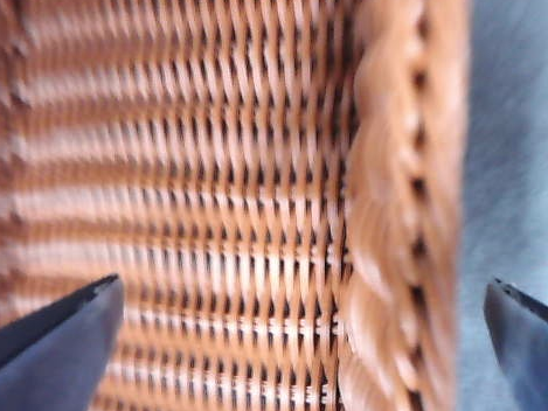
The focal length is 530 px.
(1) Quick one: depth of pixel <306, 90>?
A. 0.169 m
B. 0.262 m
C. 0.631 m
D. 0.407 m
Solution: A
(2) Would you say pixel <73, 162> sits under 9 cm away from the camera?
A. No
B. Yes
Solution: A
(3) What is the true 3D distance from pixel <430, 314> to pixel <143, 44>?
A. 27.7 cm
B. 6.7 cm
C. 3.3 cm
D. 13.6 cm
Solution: D
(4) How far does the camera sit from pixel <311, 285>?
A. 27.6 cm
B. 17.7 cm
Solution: B
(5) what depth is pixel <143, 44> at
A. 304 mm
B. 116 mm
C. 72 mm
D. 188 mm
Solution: D
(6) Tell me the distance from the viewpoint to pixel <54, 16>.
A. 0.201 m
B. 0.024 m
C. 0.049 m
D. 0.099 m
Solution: A
